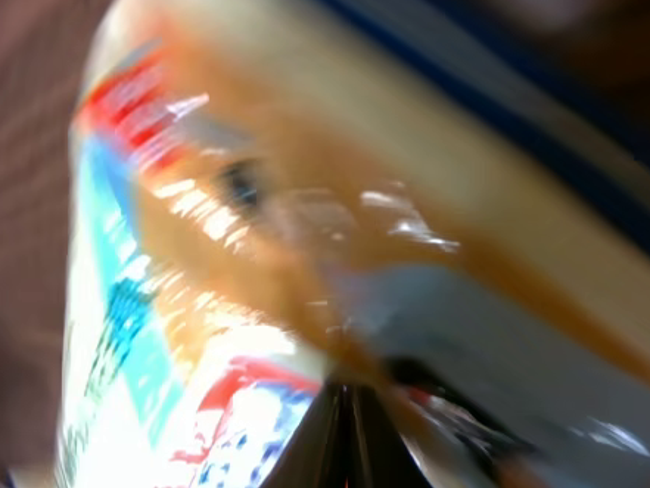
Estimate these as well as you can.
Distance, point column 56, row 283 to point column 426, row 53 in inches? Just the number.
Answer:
5.4
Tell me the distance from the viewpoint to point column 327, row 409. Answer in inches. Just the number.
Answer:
3.2
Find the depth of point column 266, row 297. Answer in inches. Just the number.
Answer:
3.9
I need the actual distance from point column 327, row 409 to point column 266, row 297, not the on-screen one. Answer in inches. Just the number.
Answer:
1.1
